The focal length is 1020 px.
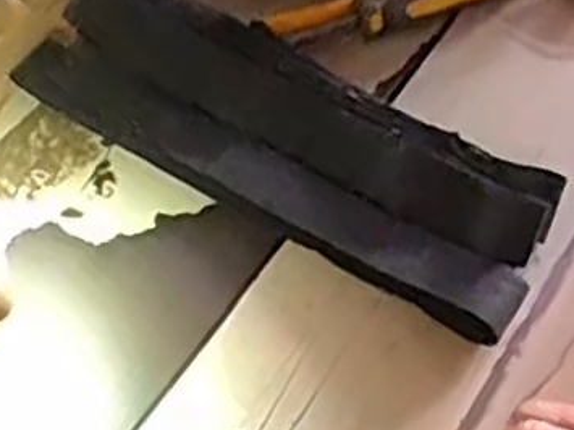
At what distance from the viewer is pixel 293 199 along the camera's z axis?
393 millimetres

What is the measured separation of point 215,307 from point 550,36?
0.199 meters

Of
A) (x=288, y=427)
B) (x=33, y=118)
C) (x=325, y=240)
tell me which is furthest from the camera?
(x=33, y=118)

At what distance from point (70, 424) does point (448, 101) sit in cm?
19.6

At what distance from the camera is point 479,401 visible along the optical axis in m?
0.363

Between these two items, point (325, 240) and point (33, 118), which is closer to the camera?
point (325, 240)

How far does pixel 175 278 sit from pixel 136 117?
76 mm

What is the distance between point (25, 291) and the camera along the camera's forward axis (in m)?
0.378

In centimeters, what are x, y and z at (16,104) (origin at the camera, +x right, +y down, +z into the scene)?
(-11.3, -4.6, 42.6)

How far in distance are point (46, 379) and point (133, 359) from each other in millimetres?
31

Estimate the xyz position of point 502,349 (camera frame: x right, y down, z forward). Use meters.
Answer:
(0.077, 0.049, 0.367)

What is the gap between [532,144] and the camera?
0.412 m

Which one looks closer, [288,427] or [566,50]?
[288,427]

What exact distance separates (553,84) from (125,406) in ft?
0.737

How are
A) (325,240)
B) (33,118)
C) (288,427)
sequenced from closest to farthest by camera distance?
(288,427)
(325,240)
(33,118)

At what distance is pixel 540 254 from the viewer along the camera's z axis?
39.6 centimetres

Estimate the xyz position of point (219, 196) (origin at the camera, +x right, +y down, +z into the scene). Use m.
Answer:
(-0.027, -0.007, 0.402)

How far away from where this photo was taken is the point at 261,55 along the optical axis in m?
0.424

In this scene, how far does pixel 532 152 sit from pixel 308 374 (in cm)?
13.1

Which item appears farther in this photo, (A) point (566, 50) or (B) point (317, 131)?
(A) point (566, 50)

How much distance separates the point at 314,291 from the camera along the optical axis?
1.243 ft

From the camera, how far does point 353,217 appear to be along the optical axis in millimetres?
388

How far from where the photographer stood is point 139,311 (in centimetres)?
37.7
